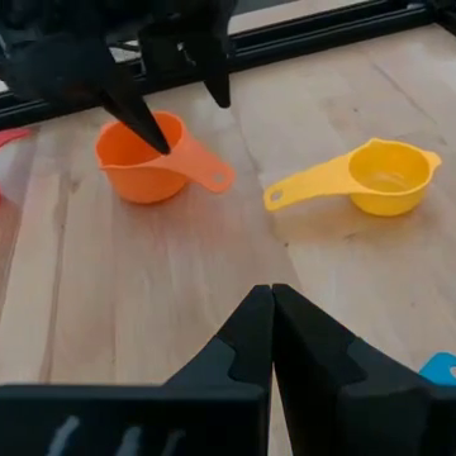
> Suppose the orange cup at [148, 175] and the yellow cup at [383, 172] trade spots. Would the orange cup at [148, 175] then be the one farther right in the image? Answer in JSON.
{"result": "yes"}
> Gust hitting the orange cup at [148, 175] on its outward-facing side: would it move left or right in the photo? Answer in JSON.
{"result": "right"}
